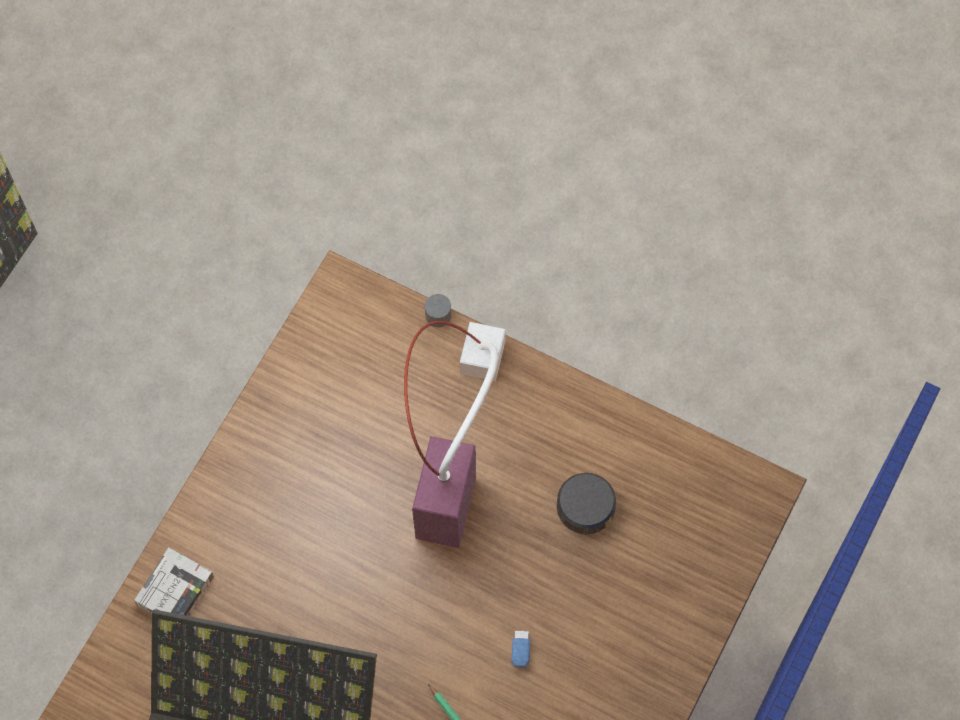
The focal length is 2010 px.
<question>How far is the can at (586, 503) from where the picture was taken?</question>
<answer>2.89 m.</answer>
<question>What is the distance between the plug at (520, 649) and the box at (174, 585), measured point to point?</question>
<answer>0.50 m.</answer>
<question>In this image, is the cylinder at (438, 309) over 6 m away from the camera? Yes or no?</question>
<answer>No.</answer>
<question>Who's closer to the camera, point (445, 525) or point (501, 322)?</question>
<answer>Point (445, 525).</answer>
<question>What's the z-distance of the plug at (520, 649) from the camera?</question>
<answer>2.83 m.</answer>
<question>Given 6 m, is the box at (174, 585) nearer the camera than that? Yes or no?</question>
<answer>Yes.</answer>
